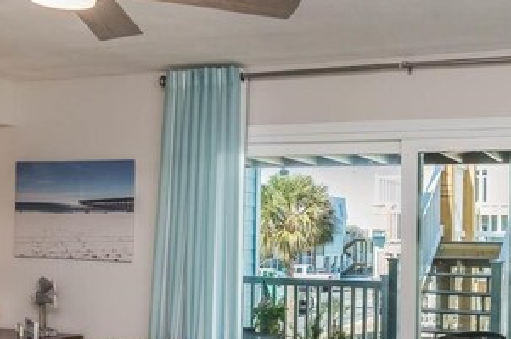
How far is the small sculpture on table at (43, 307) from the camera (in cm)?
495.3
